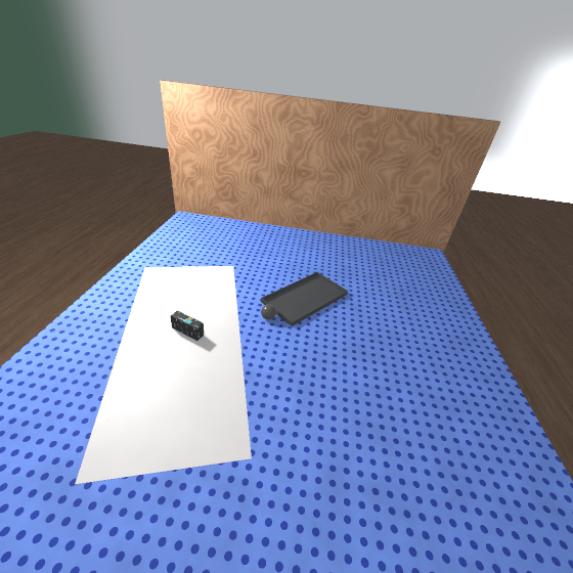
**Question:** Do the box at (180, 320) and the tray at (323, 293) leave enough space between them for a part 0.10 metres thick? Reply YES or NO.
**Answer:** YES

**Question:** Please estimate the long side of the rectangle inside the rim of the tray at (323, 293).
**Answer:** 0.22 metres

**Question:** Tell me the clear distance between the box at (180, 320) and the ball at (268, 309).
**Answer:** 0.15 metres

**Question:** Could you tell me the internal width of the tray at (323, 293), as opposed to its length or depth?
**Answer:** 0.12 metres

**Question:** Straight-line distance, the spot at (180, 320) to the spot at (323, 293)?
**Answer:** 0.41 metres

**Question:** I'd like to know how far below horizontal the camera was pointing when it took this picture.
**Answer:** 35 degrees

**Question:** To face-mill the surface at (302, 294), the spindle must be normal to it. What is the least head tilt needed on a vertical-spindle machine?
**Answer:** 0 degrees

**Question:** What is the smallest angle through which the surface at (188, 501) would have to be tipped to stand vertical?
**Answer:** 90 degrees

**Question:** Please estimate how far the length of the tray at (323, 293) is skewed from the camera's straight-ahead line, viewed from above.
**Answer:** 43 degrees

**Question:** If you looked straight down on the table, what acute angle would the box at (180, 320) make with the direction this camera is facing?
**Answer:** 65 degrees

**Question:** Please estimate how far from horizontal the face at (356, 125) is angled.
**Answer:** 90 degrees

